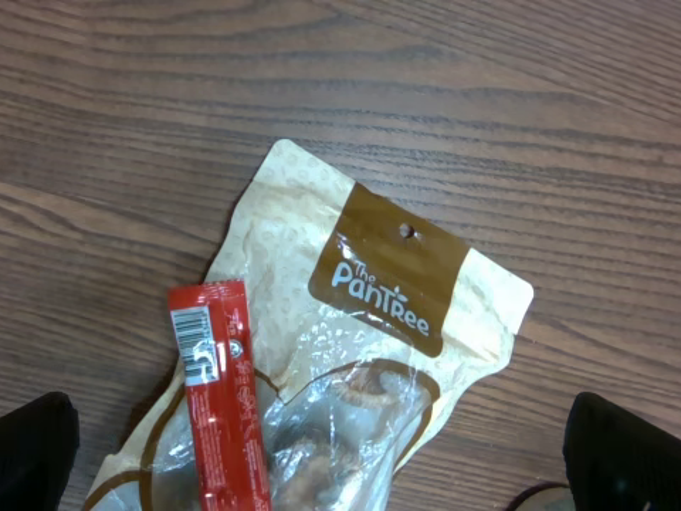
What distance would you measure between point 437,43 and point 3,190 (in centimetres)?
22.0

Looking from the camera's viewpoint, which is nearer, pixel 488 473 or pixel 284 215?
pixel 284 215

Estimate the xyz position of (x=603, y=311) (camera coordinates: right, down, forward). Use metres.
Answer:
(0.144, 0.031, 0.260)

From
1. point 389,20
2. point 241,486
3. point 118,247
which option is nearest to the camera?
point 241,486

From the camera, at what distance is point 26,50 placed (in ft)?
0.651

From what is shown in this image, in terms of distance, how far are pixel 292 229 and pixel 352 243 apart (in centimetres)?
2.8

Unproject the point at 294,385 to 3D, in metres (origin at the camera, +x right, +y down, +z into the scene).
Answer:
(-0.021, 0.058, 0.205)

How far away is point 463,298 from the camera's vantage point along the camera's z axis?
9.13 inches

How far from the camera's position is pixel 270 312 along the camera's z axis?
20.1cm

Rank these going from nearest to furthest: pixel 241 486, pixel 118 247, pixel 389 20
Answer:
pixel 241 486 → pixel 118 247 → pixel 389 20

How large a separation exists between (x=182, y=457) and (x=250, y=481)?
0.103 ft

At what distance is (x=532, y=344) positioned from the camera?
0.252 meters

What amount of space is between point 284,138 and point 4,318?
0.505 ft

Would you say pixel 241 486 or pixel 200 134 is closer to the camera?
pixel 241 486

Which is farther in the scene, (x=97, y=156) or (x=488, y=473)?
(x=488, y=473)

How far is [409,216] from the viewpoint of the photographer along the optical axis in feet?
0.766

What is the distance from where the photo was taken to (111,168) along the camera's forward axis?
0.680 ft

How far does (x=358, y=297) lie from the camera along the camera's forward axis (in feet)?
0.672

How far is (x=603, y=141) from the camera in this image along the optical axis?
0.844 ft

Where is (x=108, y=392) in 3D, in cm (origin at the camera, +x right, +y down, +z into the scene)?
(-10.9, 6.5, 21.0)

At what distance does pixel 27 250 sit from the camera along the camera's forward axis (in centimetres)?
20.1

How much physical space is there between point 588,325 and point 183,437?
216mm

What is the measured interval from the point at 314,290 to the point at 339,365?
0.118ft
